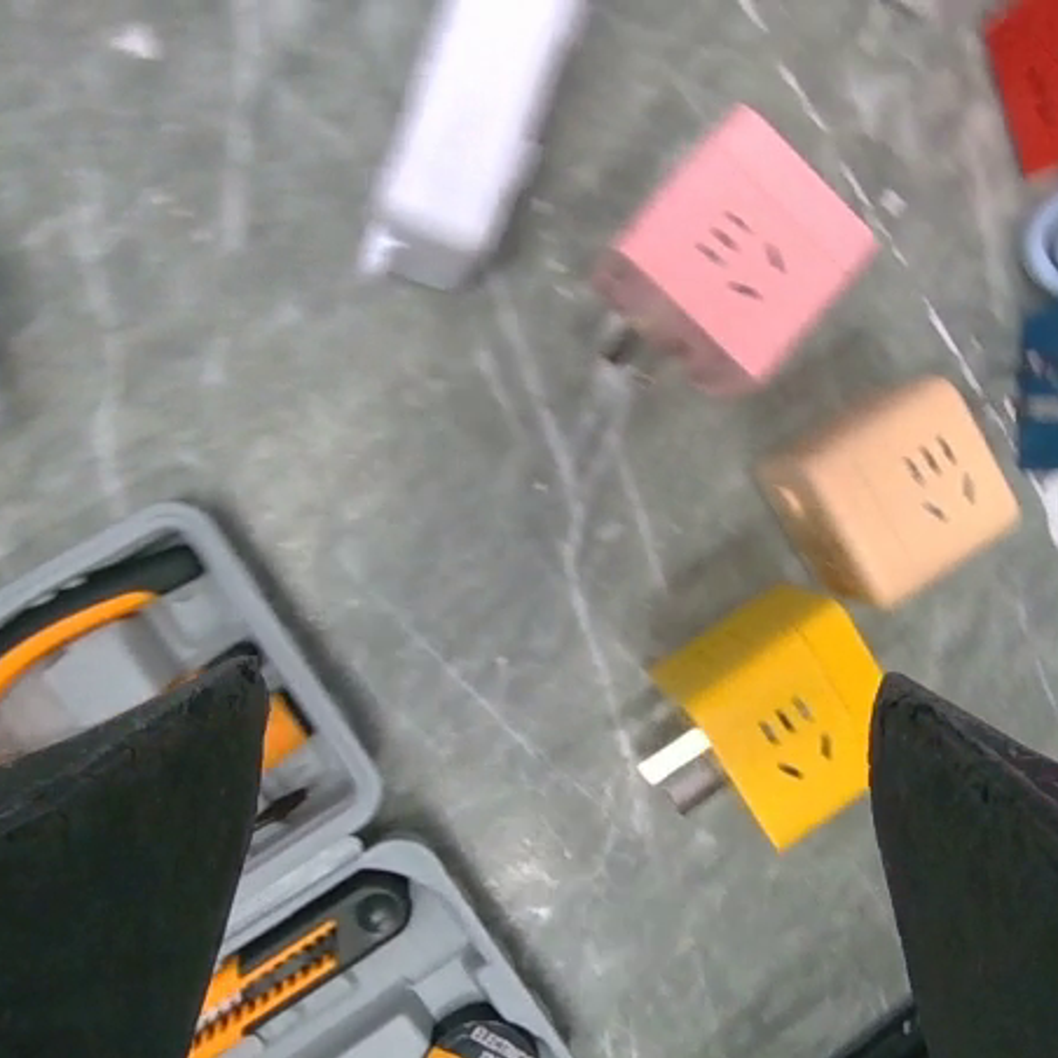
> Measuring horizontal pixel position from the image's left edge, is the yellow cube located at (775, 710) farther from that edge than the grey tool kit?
yes
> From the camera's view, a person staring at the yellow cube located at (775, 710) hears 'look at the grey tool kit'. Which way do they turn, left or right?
left
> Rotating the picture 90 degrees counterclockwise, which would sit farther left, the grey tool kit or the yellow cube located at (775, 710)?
the yellow cube
